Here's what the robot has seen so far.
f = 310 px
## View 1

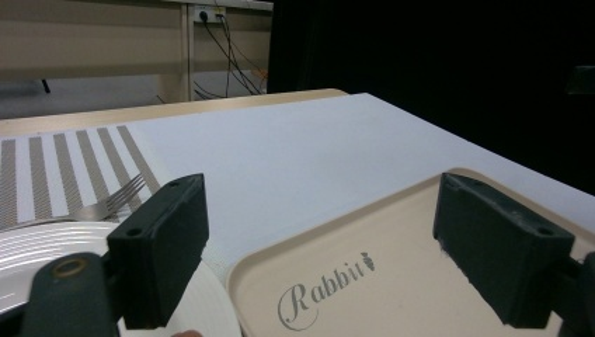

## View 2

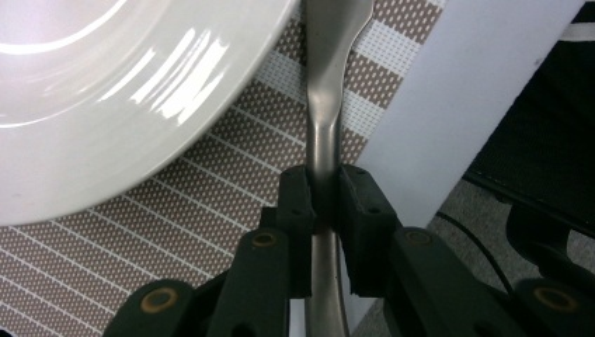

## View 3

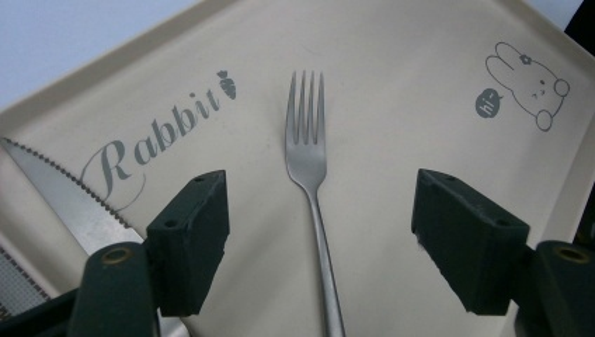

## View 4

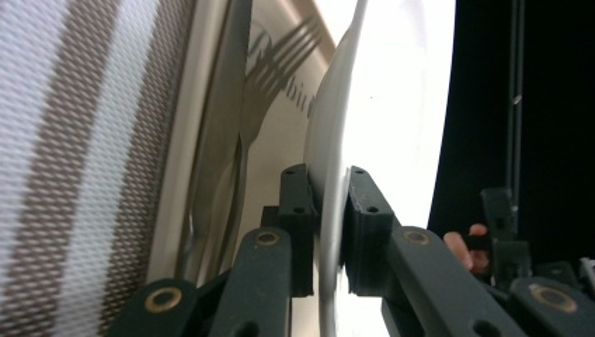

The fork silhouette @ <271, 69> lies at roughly 0.159 m from the camera.
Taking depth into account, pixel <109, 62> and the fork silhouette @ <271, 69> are 0.089 m apart.
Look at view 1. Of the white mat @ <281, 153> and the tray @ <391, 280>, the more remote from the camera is the white mat.
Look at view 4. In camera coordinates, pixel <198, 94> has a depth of 0.108 m.
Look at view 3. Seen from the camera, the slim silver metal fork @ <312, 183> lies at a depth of 0.173 m.
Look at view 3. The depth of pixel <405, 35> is 0.234 m.
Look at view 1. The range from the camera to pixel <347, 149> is 0.450 m.
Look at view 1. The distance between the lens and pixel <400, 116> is 0.616 m.
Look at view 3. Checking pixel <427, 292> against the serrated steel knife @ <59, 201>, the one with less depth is the serrated steel knife @ <59, 201>.
